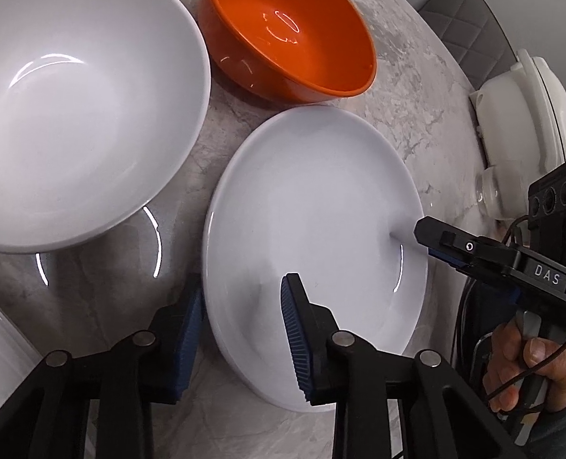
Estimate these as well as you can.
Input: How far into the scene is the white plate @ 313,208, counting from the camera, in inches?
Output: 6.5 in
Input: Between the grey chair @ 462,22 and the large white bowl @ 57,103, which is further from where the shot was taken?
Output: The grey chair
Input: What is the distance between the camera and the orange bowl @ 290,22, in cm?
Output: 15.7 cm
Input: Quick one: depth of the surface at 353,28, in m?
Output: 0.149 m
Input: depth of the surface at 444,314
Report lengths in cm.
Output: 27.8 cm
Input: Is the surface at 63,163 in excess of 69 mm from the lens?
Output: Yes
